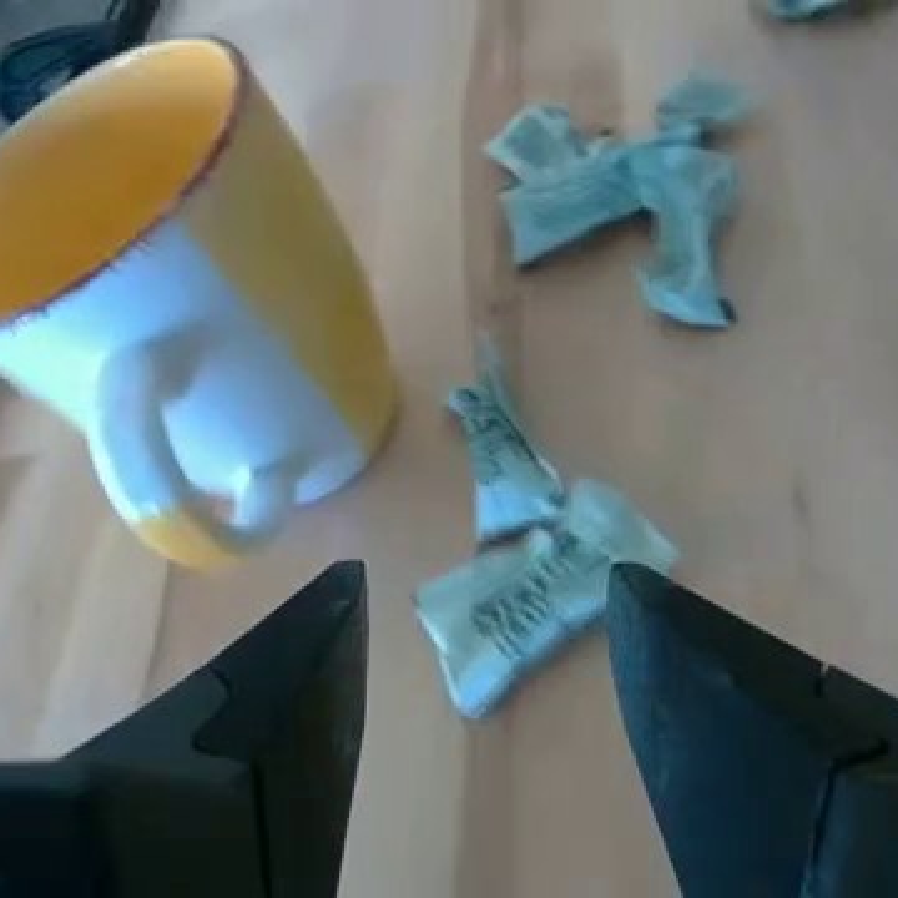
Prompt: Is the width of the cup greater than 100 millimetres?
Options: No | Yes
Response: No

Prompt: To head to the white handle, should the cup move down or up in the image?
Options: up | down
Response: down

